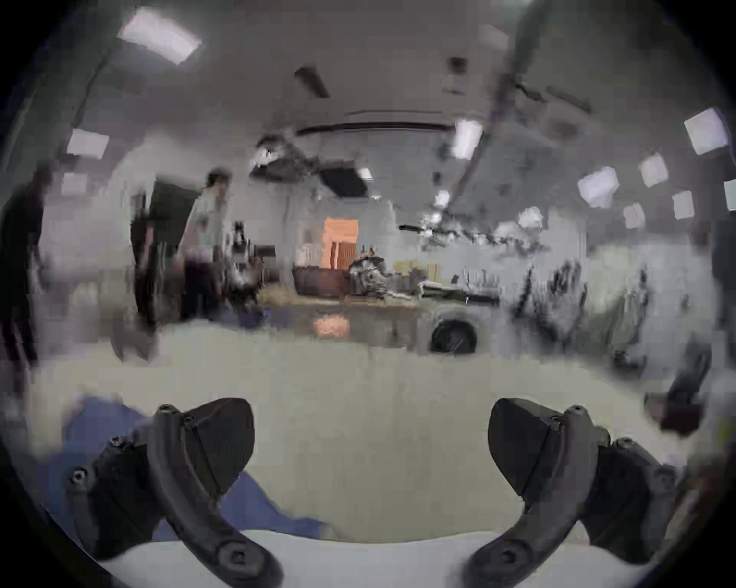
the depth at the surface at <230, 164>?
Around 393.1 centimetres

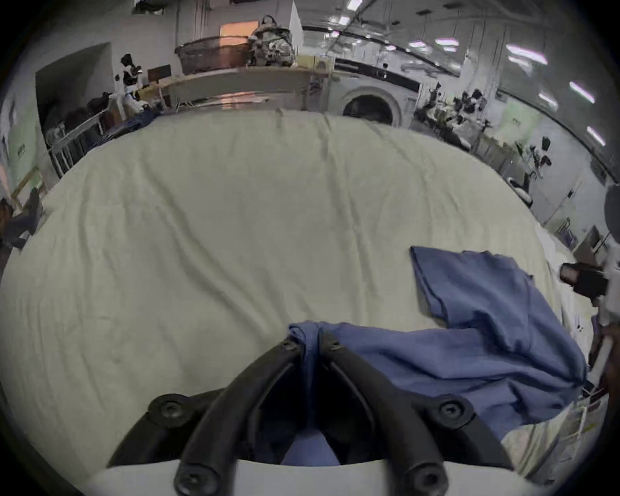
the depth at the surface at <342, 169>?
Around 30.8 centimetres

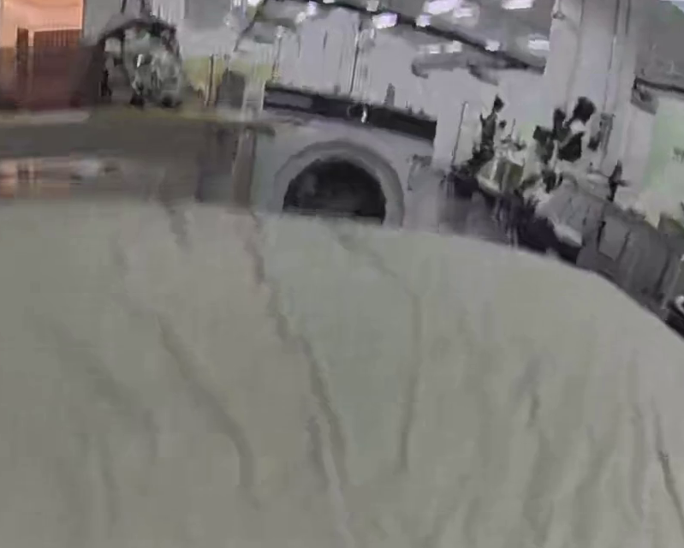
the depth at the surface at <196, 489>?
Around 27.6 centimetres

